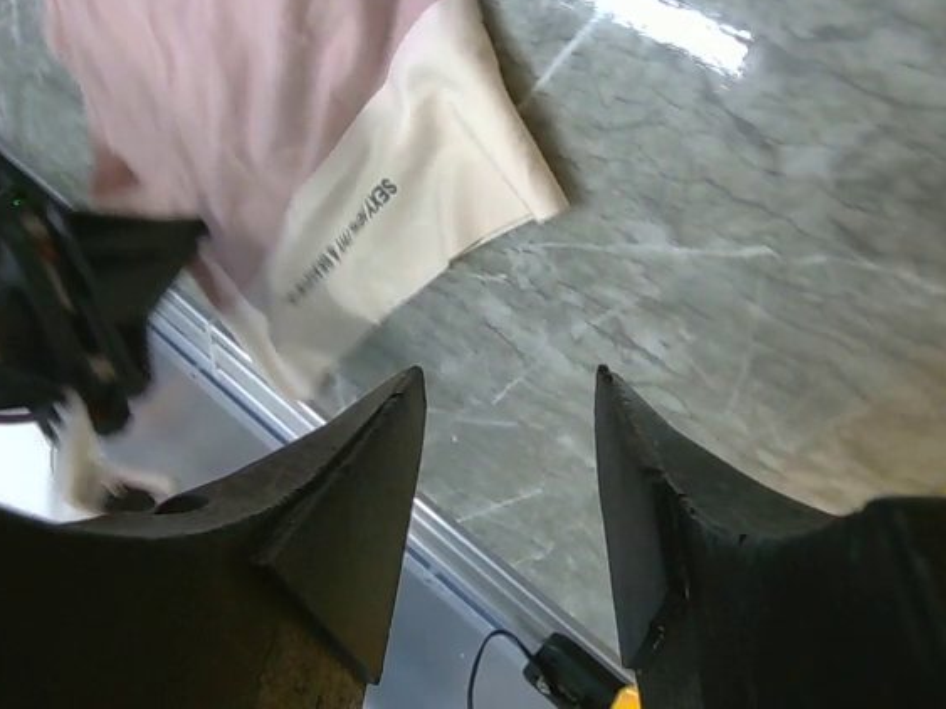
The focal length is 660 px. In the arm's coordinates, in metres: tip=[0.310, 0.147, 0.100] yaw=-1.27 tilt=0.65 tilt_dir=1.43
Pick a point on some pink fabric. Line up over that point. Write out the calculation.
Pink fabric: at (224, 32)
Going straight down, the gripper lands at: (673, 228)
Offset right in the picture: about -0.211 m
Offset up in the picture: about 0.034 m
Picture right, in the arm's axes = (cos(yaw), sin(yaw)) = (cos(-1.27), sin(-1.27)) = (0.296, -0.955)
Picture up, in the arm's axes = (-sin(yaw), cos(yaw)) = (0.955, 0.296)
Move = offset right * picture right + offset up * picture up = -0.211 * (0.296, -0.955) + 0.034 * (0.955, 0.296) = (-0.030, 0.212) m
Goal = tip + move = (0.310, 0.147) + (-0.030, 0.212) = (0.280, 0.359) m
Length of the move = sqrt((-0.030)^2 + 0.212^2) = 0.214 m
Lined up before the move (within 0.02 m)? 0.214 >= 0.02, so no
